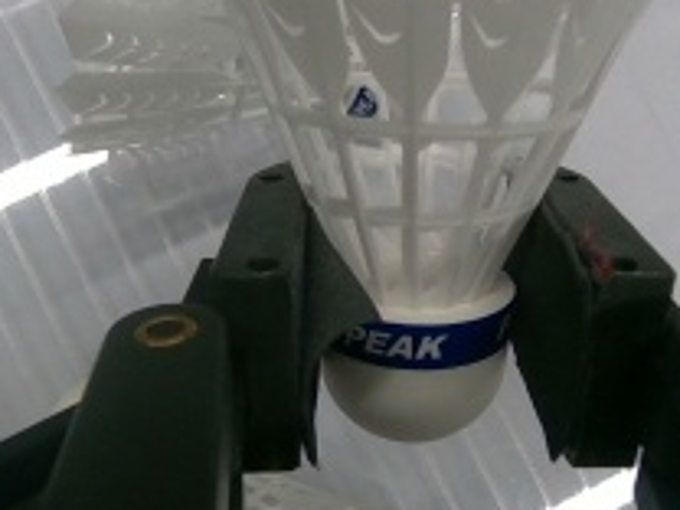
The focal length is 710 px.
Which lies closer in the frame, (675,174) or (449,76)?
(449,76)

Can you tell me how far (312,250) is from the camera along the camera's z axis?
9.5 cm

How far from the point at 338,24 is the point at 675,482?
0.058m

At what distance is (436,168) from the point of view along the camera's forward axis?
0.252ft

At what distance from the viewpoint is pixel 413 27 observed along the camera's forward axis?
6.6 centimetres

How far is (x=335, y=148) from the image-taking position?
0.255ft

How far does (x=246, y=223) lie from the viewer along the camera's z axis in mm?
95

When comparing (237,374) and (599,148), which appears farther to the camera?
(599,148)

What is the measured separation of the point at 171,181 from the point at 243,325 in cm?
9.8

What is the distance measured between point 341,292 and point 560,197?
0.109 ft

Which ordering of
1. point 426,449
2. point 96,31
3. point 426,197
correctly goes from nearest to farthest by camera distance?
point 426,197
point 96,31
point 426,449

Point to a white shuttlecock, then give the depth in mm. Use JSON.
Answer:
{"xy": [436, 70], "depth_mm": 68}

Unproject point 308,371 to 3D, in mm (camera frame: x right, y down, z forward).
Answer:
(-4, 14, 89)

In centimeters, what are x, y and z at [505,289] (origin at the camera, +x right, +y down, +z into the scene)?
(2.3, 0.5, 9.6)

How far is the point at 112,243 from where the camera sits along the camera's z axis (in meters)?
0.172

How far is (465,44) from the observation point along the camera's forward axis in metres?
0.066

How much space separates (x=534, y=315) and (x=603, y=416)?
16mm

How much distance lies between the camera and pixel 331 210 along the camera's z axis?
0.086 meters
